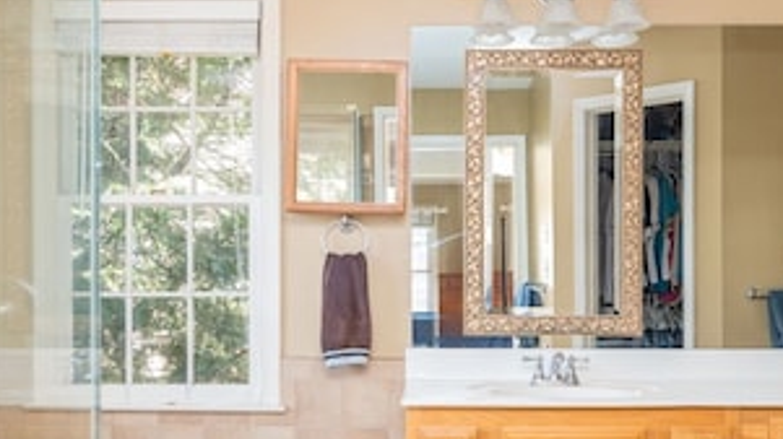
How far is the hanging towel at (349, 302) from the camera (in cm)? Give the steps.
Endpoints: (342, 252), (347, 365)
True span ≈ 38.4 cm
Span in the image = sqrt((347 - 342)^2 + (365 - 252)^2) = 113 px
Focal length ≈ 900 px
Depth = focal length * true span / span in the image = 900 * 38.4 / 113 = 305.8 cm
